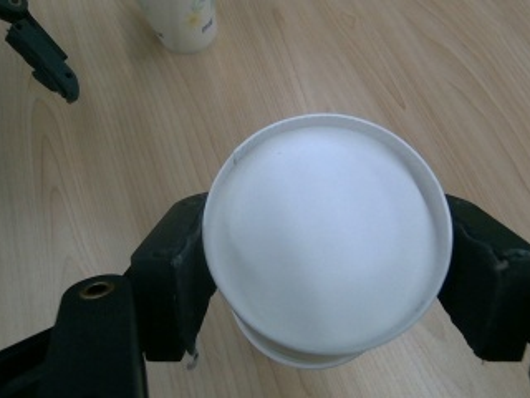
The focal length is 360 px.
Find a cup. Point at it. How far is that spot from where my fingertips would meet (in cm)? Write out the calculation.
Where the fingertips would meet: pixel (319, 219), depth ≈ 11.2 cm
Cup: pixel (328, 228), depth ≈ 8.1 cm
Ahead = object depth - fingertip depth = 8.1 - 11.2 = -3.1 cm
Right of the fingertips ≈ 0.0 cm
Down from the fingertips ≈ 0.0 cm
Distance = sqrt(ahead^2 + right^2 + down^2) = sqrt((-3.1)^2 + 0.0^2 + 0.0^2) = 3.1 cm
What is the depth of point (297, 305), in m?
0.075
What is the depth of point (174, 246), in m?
0.072
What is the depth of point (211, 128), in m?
0.292
